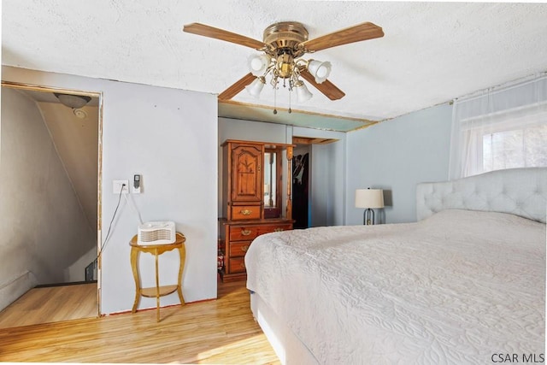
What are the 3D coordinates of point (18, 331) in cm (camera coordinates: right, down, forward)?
(-195, 114, 198)

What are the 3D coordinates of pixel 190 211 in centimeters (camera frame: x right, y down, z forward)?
(-82, 29, 256)

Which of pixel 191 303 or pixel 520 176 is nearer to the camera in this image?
pixel 520 176

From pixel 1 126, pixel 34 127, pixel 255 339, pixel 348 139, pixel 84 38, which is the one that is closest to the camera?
pixel 84 38

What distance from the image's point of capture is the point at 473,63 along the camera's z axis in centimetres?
189

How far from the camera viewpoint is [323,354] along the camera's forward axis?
3.33 feet

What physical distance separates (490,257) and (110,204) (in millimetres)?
2786

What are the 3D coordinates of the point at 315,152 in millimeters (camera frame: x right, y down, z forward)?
(806, -570, 4930)

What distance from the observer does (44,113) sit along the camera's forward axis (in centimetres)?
294

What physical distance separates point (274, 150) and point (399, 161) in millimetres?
1659

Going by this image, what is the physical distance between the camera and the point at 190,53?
70.8 inches

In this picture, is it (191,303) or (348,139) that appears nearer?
(191,303)

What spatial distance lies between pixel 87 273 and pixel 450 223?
535cm

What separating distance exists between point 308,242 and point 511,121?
6.69 feet

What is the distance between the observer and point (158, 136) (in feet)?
8.01

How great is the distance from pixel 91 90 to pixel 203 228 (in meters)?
1.58

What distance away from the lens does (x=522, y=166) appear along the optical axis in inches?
82.4

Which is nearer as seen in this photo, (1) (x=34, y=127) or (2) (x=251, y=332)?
(2) (x=251, y=332)

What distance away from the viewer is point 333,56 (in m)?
1.81

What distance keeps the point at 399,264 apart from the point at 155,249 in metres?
1.84

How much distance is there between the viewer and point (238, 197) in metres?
3.29

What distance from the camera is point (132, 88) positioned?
7.72 ft

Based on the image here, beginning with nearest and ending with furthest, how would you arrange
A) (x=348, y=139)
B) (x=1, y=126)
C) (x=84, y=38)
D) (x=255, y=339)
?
(x=84, y=38) < (x=255, y=339) < (x=1, y=126) < (x=348, y=139)
